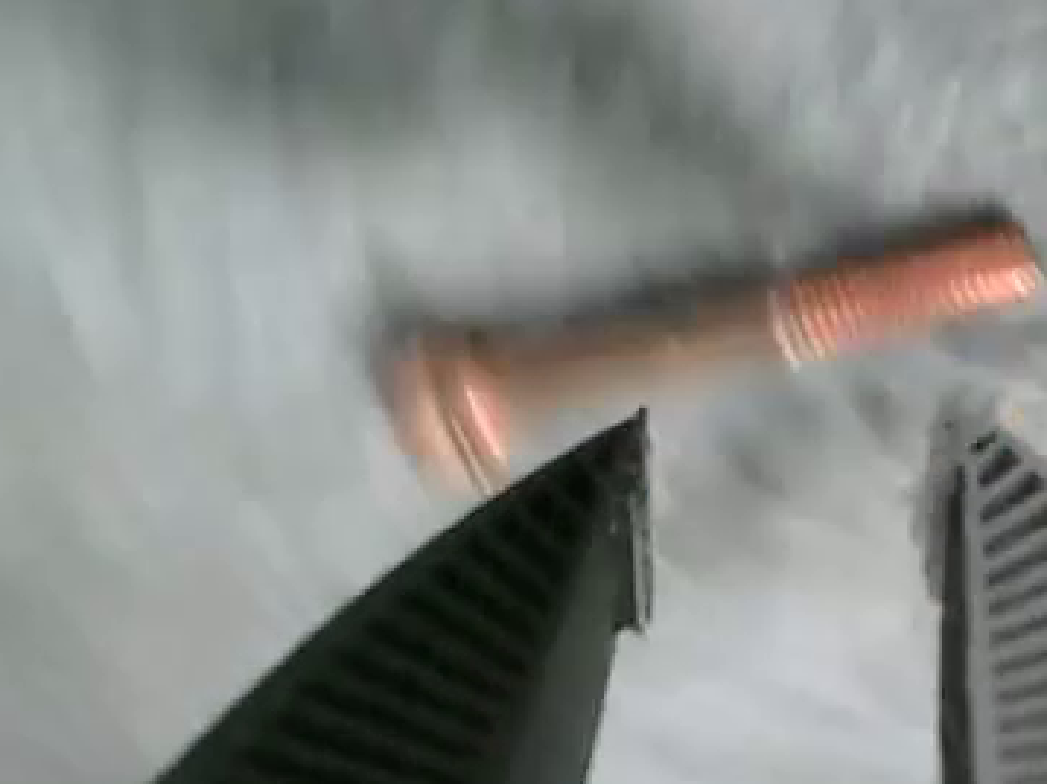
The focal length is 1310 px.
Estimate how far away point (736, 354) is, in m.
0.15
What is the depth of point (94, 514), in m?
0.17
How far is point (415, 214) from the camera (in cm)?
14.4
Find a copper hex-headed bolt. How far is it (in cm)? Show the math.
Position in the image: (468, 392)
Opposite edges: (394, 425), (1026, 299)
Size in the image = √((1026 - 394)² + (425 - 299)²) = 644 px
True size ≈ 7.6 cm
Distance = focal length · true size / size in the image = 1310 · 7.6 / 644 = 15.5 cm
